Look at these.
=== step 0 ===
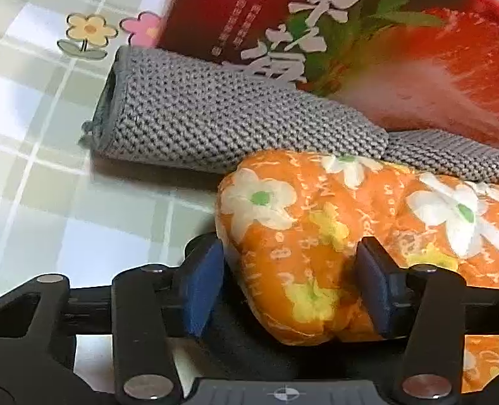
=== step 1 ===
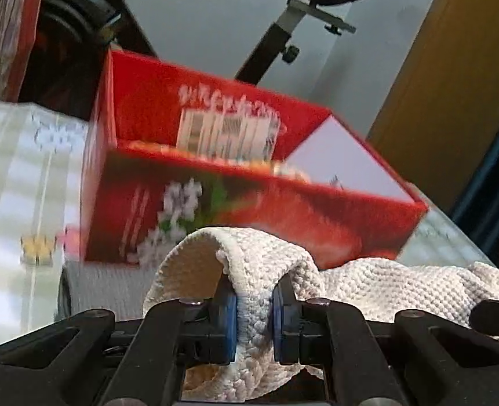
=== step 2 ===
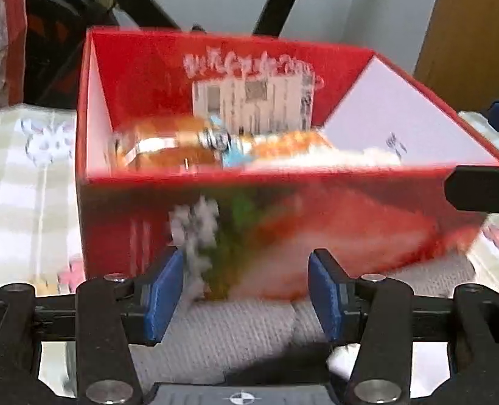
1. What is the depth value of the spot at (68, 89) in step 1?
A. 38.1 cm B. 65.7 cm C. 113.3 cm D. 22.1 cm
C
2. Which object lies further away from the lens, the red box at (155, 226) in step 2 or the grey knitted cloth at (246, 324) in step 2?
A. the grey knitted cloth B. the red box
A
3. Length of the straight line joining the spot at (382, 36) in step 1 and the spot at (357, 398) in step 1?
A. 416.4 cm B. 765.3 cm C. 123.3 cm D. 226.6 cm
C
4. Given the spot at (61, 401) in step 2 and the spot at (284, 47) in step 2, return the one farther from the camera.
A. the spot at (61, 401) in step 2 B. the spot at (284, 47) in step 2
B
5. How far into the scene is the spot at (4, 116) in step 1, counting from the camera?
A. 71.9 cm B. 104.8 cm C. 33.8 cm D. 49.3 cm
D
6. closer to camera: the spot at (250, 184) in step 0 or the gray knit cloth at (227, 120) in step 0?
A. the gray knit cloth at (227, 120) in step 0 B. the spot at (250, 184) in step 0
B
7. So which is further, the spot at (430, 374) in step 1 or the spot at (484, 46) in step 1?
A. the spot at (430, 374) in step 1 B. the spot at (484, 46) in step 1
B
